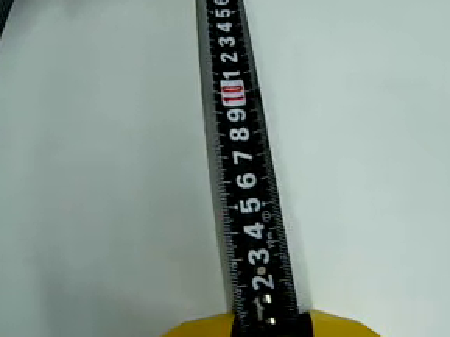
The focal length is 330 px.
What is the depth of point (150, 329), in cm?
12.3
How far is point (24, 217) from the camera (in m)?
0.136
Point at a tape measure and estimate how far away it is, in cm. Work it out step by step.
Pixel: (245, 189)
Edges: (209, 142), (266, 132)
Size in the image = sqrt((266 - 209)^2 + (142 - 132)^2) = 58 px
True size ≈ 2.2 cm
Depth = focal length * true size / size in the image = 330 * 2.2 / 58 = 12.5 cm
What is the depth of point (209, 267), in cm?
13.2
